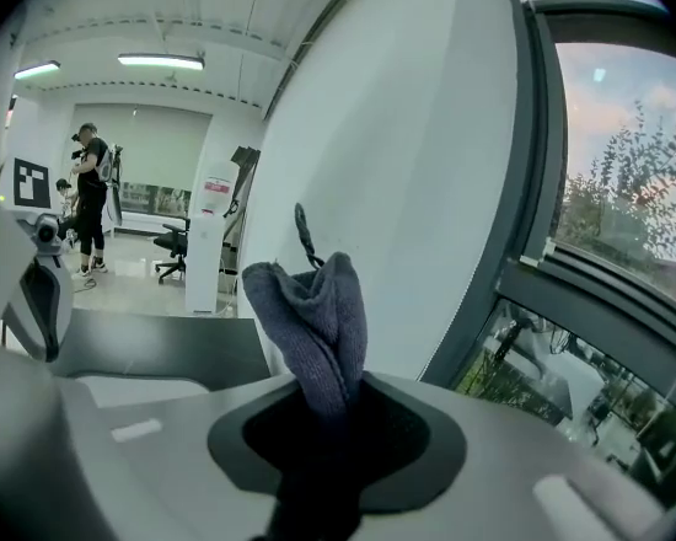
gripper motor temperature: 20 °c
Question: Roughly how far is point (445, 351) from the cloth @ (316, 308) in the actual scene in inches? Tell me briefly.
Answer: approx 13.5 inches

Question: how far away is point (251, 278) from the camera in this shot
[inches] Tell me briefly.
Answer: 3.6 inches from the camera.

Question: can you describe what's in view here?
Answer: a gripper is holding up a bunched grey-blue cloth with a small loop, close to a white wall. on the left there's a bright room with a person in dark clothes standing near an office chair and a water dispenser. on the right is a dark-framed window with plants and sky showing.

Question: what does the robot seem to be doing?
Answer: holding up a cloth

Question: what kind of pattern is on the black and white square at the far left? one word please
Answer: blocky

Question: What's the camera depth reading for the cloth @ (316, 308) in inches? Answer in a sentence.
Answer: The camera is 3.5 inches from the cloth @ (316, 308).

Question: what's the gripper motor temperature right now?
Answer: the gripper motor is at 20 °c.

